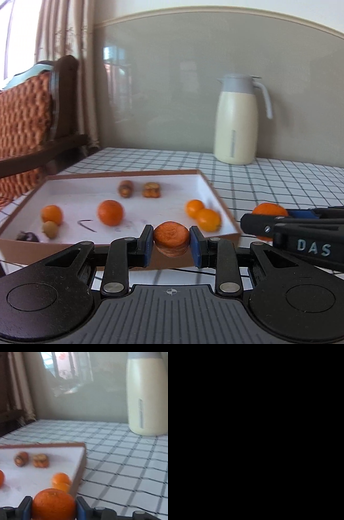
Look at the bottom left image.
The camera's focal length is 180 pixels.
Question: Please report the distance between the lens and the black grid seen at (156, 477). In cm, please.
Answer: 31.6 cm

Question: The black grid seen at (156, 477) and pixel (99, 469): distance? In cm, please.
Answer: 11.6 cm

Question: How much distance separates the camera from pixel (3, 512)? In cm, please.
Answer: 8.0 cm

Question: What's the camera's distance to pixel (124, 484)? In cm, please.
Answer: 30.6 cm

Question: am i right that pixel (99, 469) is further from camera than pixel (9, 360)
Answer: no

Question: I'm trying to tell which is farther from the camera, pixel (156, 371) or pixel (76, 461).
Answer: pixel (156, 371)

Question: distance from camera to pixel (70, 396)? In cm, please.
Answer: 75.6 cm

